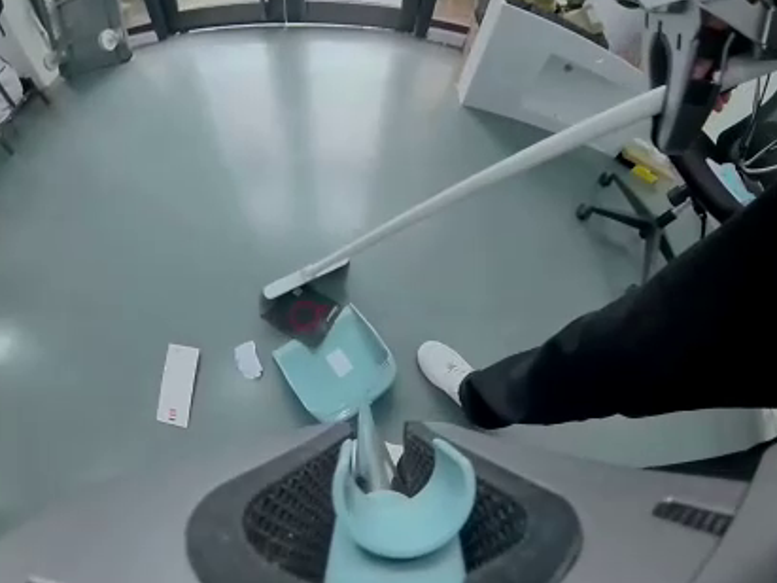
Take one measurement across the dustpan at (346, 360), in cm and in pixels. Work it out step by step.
Physical span: about 25.8 cm
Edges: (297, 395), (379, 338)
Span in pixels = sqrt((379 - 297)^2 + (395 - 338)^2) = 100 px
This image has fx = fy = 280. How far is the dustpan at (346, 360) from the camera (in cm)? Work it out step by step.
Distance = focal length * physical span / span in pixels = 280 * 25.8 / 100 = 72.2 cm
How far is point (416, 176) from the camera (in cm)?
100.2
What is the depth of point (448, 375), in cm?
69.9
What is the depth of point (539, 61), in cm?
100.1
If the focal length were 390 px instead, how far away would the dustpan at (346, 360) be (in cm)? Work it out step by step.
Distance = focal length * physical span / span in pixels = 390 * 25.8 / 100 = 100.6 cm
